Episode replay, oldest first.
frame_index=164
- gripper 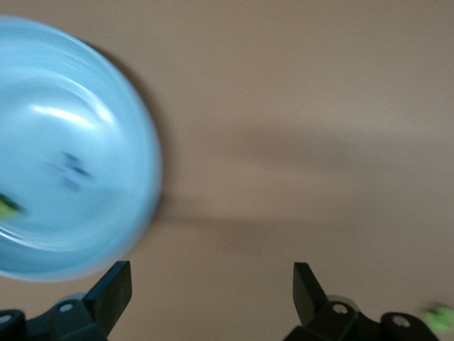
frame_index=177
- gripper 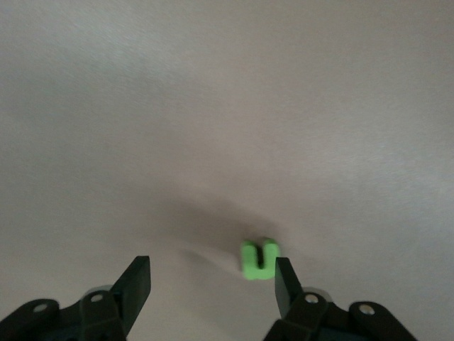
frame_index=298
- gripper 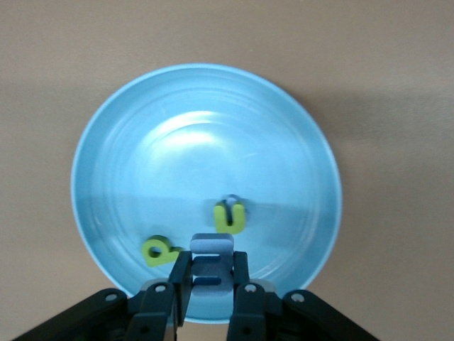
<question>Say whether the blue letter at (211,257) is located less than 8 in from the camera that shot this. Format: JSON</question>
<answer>{"answer": true}</answer>
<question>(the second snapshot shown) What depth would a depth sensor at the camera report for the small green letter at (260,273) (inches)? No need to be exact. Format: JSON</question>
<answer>{"answer_in": 7}</answer>
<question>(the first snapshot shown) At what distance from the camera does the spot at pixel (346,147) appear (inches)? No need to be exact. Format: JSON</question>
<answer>{"answer_in": 10}</answer>
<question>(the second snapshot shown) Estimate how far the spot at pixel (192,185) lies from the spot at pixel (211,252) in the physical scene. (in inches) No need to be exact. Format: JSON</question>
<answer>{"answer_in": 2}</answer>
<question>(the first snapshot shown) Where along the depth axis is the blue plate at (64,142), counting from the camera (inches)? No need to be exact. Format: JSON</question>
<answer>{"answer_in": 9}</answer>
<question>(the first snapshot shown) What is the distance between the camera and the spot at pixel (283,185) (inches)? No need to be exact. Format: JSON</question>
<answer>{"answer_in": 10}</answer>
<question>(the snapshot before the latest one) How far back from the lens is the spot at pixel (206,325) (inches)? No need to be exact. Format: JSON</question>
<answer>{"answer_in": 8}</answer>
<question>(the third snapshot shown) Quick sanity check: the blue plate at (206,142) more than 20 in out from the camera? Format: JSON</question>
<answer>{"answer": false}</answer>
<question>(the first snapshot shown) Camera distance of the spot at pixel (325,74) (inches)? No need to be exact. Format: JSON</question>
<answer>{"answer_in": 9}</answer>
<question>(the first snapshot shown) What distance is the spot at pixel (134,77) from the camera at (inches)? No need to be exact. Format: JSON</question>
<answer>{"answer_in": 9}</answer>
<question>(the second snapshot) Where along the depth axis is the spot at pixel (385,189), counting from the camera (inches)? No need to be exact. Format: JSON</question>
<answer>{"answer_in": 7}</answer>
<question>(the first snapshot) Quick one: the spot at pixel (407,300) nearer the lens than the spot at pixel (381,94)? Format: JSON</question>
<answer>{"answer": false}</answer>
